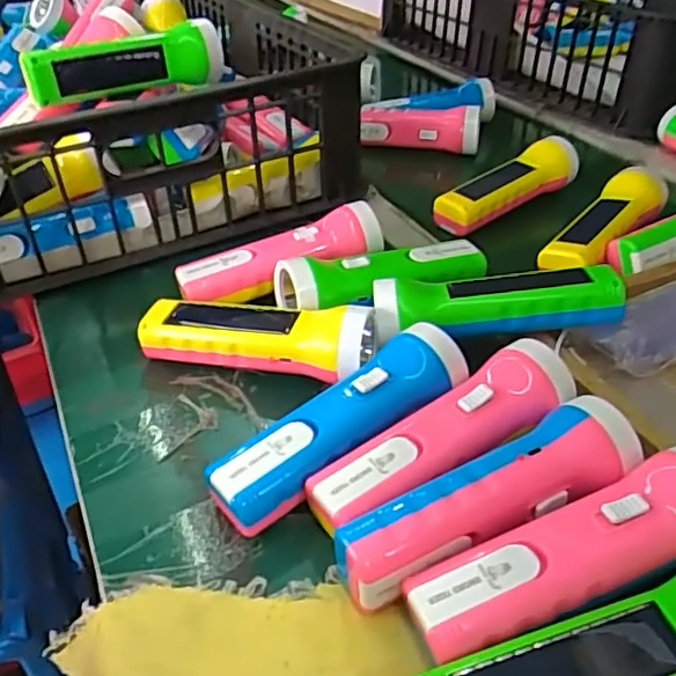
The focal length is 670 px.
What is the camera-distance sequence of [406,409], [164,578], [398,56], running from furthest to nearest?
1. [398,56]
2. [406,409]
3. [164,578]

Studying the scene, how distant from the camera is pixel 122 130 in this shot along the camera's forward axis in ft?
1.669

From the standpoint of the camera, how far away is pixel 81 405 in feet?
1.447

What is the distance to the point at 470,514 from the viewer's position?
317 millimetres

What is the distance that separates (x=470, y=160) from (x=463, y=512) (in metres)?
0.561

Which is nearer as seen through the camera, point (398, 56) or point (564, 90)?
point (564, 90)

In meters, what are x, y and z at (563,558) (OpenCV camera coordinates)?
(0.100, 0.098, 0.296)

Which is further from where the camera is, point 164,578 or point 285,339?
point 285,339

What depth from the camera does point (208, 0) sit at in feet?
2.766

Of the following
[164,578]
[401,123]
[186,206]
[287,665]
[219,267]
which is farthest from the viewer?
[401,123]

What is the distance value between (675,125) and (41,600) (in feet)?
2.847

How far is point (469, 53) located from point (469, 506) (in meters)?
0.805

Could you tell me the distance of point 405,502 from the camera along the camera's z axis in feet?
1.050

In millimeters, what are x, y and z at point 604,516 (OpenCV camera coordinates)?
(122, 82, 305)

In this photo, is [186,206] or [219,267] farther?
[186,206]

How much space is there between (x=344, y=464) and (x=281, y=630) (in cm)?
8.6

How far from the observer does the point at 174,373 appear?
0.464 metres

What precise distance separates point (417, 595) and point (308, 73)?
41.8cm

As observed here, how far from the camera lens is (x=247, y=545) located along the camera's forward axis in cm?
35.3

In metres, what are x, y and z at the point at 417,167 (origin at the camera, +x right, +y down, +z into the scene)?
(0.094, -0.201, 0.787)

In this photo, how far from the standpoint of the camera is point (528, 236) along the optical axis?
0.662 meters

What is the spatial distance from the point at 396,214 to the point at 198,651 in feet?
1.468

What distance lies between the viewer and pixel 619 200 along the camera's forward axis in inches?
23.19
